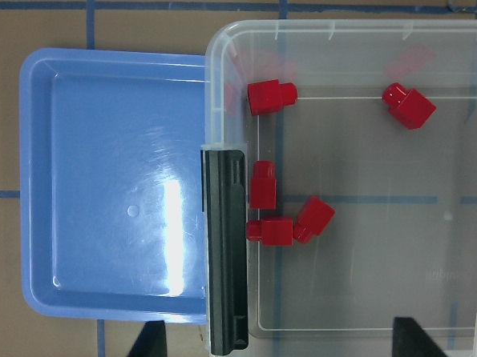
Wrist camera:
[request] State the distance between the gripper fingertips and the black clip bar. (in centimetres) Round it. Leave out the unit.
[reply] 15
